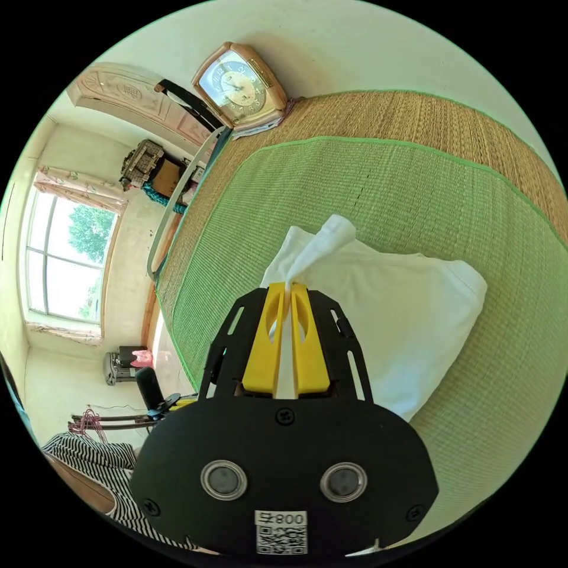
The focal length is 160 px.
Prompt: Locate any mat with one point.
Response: x=414, y=177

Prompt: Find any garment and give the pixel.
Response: x=409, y=308

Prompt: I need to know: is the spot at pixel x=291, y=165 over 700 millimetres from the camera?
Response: no

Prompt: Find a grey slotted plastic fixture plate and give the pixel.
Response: not found

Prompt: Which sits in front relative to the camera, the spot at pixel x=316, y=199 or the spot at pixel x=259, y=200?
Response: the spot at pixel x=316, y=199

